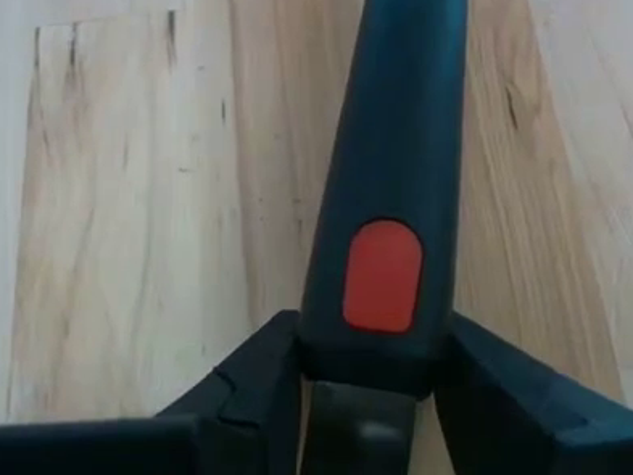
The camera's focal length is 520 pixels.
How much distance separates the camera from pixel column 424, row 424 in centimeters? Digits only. 10.6
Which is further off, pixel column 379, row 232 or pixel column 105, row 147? pixel column 105, row 147
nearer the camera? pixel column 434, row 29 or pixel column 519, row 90 pixel column 434, row 29
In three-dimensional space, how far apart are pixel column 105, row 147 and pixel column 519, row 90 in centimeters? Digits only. 10.3
